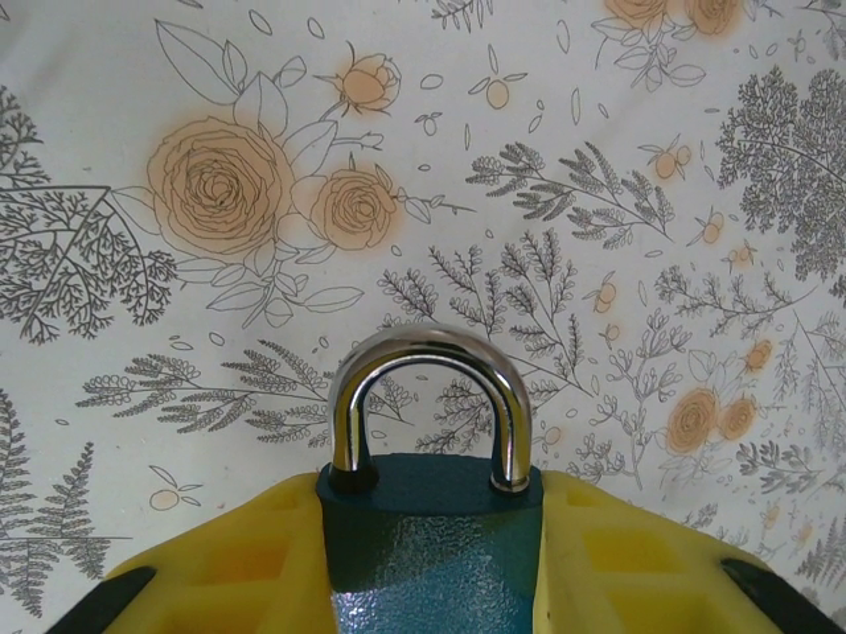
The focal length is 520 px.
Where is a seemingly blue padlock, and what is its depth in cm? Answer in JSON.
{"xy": [432, 535], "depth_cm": 7.7}
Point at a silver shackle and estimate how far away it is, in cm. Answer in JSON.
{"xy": [456, 349], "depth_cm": 7.9}
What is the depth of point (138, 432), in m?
0.161
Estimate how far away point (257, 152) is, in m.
0.153
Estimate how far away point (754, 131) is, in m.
0.239
